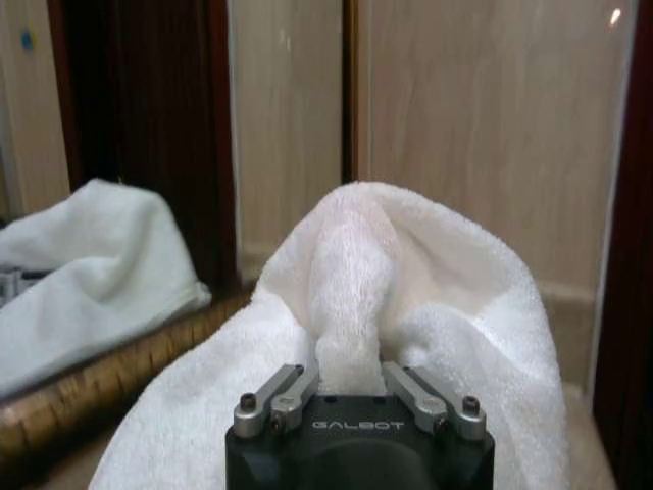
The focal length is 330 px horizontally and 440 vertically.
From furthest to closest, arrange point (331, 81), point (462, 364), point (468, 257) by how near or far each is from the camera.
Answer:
1. point (331, 81)
2. point (468, 257)
3. point (462, 364)

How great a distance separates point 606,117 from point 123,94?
123.4cm

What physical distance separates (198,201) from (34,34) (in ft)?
2.402

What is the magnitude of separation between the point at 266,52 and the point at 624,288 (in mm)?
712

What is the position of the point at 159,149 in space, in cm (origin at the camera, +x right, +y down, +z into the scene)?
(-52.5, -23.6, 101.7)

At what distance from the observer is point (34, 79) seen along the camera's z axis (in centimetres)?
112.6

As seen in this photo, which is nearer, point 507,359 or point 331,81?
point 507,359

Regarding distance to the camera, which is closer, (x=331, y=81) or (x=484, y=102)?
(x=484, y=102)

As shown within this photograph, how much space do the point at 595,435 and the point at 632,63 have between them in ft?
1.244

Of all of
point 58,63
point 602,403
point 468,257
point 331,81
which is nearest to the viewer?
point 468,257

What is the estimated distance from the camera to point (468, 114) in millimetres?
561

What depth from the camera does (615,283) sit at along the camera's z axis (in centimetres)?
47.6

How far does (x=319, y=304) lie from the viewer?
188mm

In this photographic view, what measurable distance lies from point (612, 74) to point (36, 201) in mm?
1655

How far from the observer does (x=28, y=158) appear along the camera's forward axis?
1.202 meters

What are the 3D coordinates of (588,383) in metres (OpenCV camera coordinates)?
(0.393, 0.150, 0.506)

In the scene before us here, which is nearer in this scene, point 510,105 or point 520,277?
point 520,277

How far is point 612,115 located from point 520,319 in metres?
0.451

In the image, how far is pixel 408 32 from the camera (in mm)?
592

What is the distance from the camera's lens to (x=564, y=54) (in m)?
0.494

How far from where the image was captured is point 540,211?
0.525 metres

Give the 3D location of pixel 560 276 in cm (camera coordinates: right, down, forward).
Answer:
(36.0, 2.8, 51.8)

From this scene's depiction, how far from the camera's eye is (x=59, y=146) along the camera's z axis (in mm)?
1103
